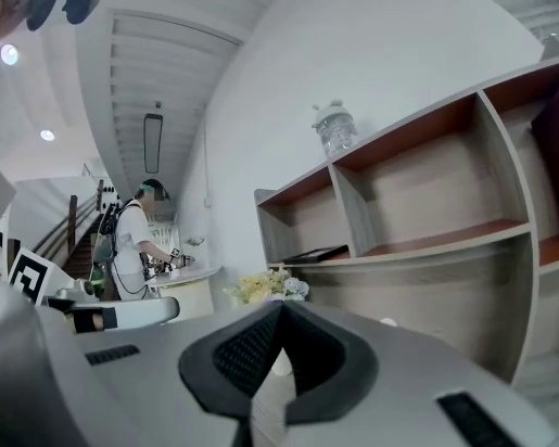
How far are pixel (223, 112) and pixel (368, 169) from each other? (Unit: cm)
132.9
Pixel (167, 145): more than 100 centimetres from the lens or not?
Yes
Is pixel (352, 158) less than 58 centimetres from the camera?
Yes
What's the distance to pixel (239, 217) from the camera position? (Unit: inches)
38.5
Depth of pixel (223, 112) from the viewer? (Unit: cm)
118.4
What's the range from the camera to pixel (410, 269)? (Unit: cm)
31.7
